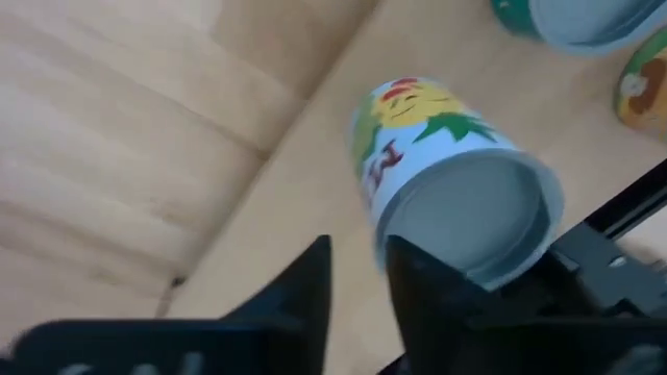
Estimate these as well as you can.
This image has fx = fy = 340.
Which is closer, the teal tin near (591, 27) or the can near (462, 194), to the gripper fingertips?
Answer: the can
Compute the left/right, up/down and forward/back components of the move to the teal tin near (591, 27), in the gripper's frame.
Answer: 9.7 cm to the right, 7.0 cm up, 5.8 cm forward
